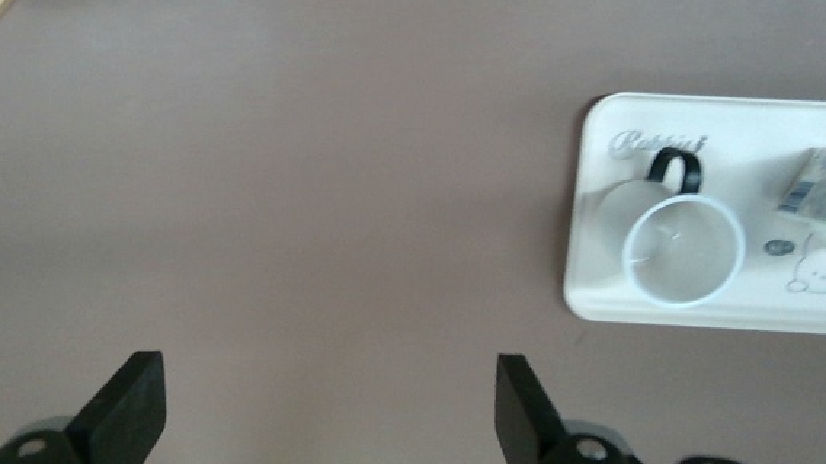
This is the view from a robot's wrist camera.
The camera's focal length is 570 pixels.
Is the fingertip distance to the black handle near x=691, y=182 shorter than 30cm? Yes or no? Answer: No.
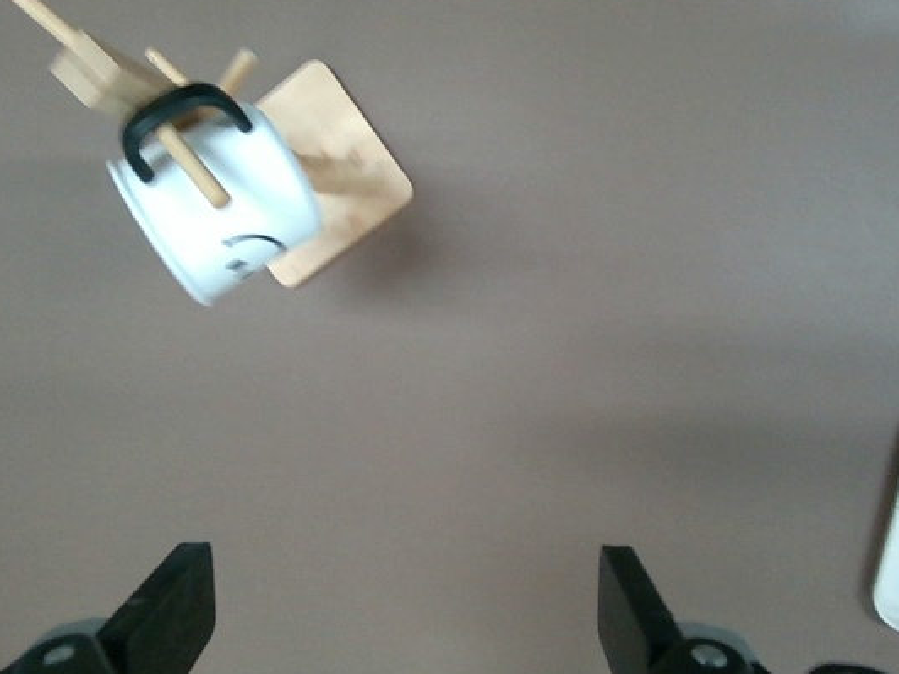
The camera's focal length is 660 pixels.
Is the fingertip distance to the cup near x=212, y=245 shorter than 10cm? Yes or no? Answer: No.
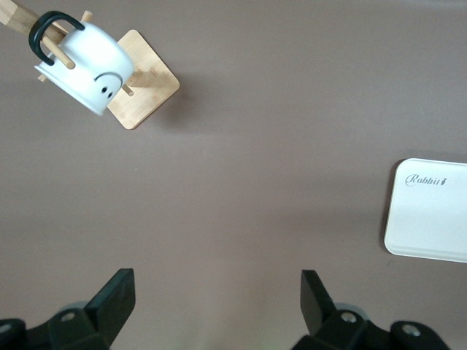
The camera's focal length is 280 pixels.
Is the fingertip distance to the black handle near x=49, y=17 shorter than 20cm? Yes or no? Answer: No.
